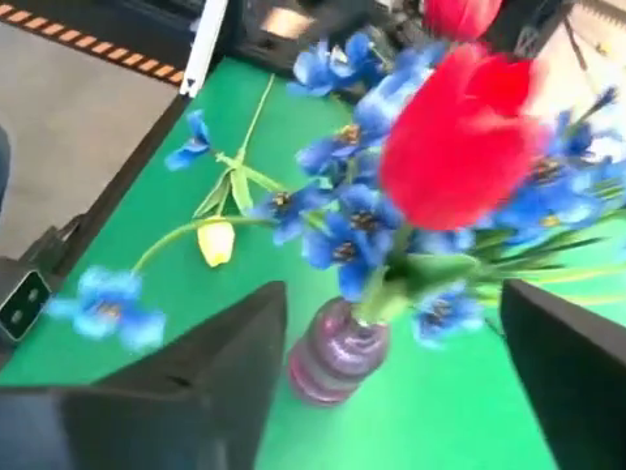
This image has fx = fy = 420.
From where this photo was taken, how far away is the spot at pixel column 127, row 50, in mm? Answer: 1845
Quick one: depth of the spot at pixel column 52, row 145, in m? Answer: 1.49
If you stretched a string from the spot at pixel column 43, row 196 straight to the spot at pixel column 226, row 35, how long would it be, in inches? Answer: 42
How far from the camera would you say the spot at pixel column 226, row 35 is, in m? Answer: 0.58
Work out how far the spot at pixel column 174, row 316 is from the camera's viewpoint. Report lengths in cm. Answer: 38
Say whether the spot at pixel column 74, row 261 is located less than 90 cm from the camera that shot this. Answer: yes
